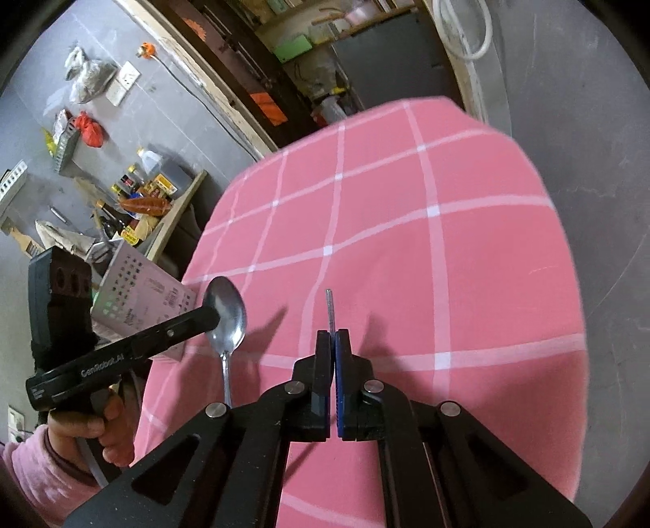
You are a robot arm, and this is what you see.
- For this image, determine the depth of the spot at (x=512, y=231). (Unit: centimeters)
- The camera is 12.1 cm from the spot at (x=512, y=231).
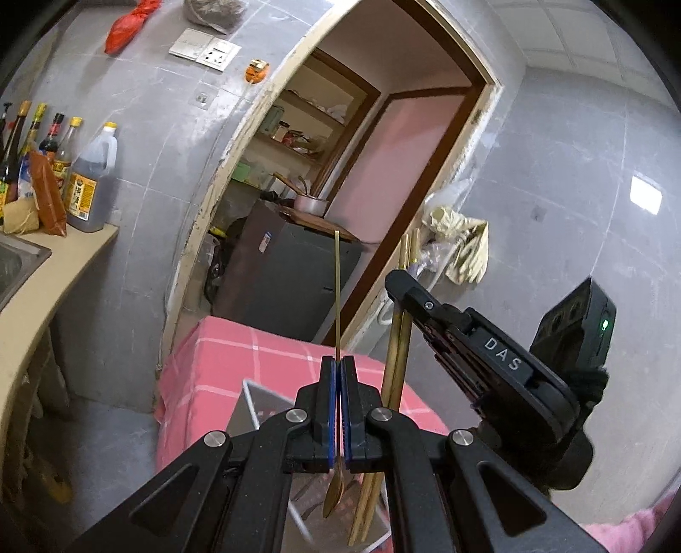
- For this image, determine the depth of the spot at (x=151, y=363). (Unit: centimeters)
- The camera is 72.7 cm from the spot at (x=151, y=363).
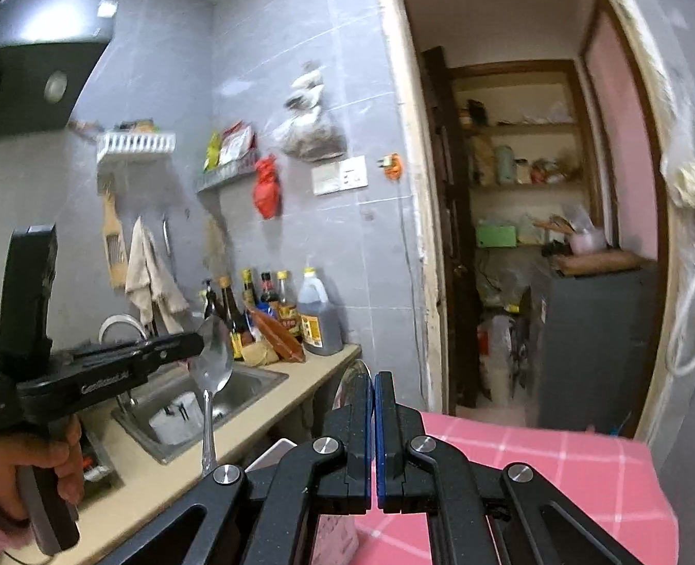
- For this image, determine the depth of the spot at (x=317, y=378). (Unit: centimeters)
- The camera is 77.7 cm from the spot at (x=317, y=378).
